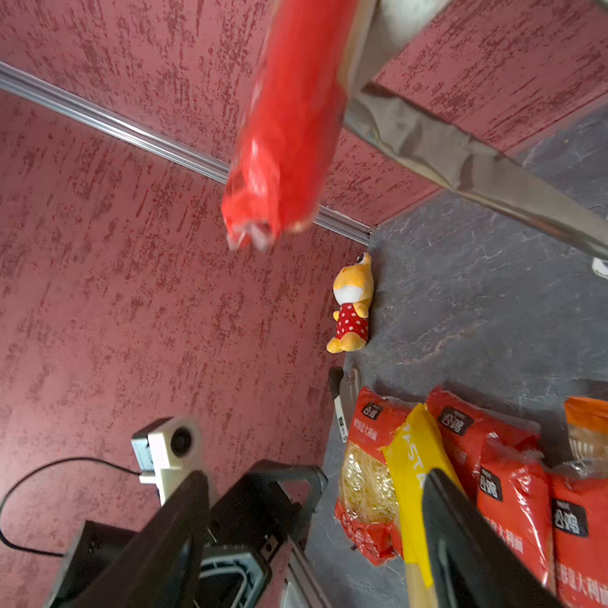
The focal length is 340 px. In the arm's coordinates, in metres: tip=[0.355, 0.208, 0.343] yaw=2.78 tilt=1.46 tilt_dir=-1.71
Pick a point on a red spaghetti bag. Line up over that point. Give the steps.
Red spaghetti bag: at (605, 558)
Where the gripper would land: right of the image
Gap right in the image ≈ -0.077 m
Gap up in the image ≈ 0.026 m
Image right, in the arm's axes = (cos(yaw), sin(yaw)) = (cos(2.78), sin(2.78)) = (-0.935, 0.354)
Image up, in the arm's axes = (-sin(yaw), cos(yaw)) = (-0.354, -0.935)
Move = gap right × image right + gap up × image up = -0.077 × (-0.935, 0.354) + 0.026 × (-0.354, -0.935) = (0.063, -0.052) m
New position = tip + move = (0.355, 0.208) + (0.063, -0.052) = (0.418, 0.156) m
Distance to move = √(0.063² + (-0.052)²) = 0.082 m
Lined up to begin with (within 0.02 m)? 0.082 ≥ 0.02, so no
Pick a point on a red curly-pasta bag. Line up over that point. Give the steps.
Red curly-pasta bag: at (466, 423)
Where the gripper would land: right of the image
Gap right in the image ≈ -0.163 m
Gap up in the image ≈ 0.170 m
Image right, in the arm's axes = (cos(yaw), sin(yaw)) = (cos(2.78), sin(2.78)) = (-0.935, 0.354)
Image up, in the arm's axes = (-sin(yaw), cos(yaw)) = (-0.354, -0.935)
Move = gap right × image right + gap up × image up = -0.163 × (-0.935, 0.354) + 0.170 × (-0.354, -0.935) = (0.092, -0.217) m
New position = tip + move = (0.355, 0.208) + (0.092, -0.217) = (0.447, -0.009) m
Distance to move = √(0.092² + (-0.217)²) = 0.236 m
Lined up to begin with (within 0.02 m)? 0.236 ≥ 0.02, so no
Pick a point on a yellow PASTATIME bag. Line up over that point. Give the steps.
Yellow PASTATIME bag: at (415, 454)
Where the gripper would land: right of the image
Gap right in the image ≈ -0.205 m
Gap up in the image ≈ 0.145 m
Image right, in the arm's axes = (cos(yaw), sin(yaw)) = (cos(2.78), sin(2.78)) = (-0.935, 0.354)
Image up, in the arm's axes = (-sin(yaw), cos(yaw)) = (-0.354, -0.935)
Move = gap right × image right + gap up × image up = -0.205 × (-0.935, 0.354) + 0.145 × (-0.354, -0.935) = (0.140, -0.208) m
New position = tip + move = (0.355, 0.208) + (0.140, -0.208) = (0.495, 0.000) m
Distance to move = √(0.140² + (-0.208)²) = 0.251 m
Lined up to begin with (within 0.02 m)? 0.251 ≥ 0.02, so no
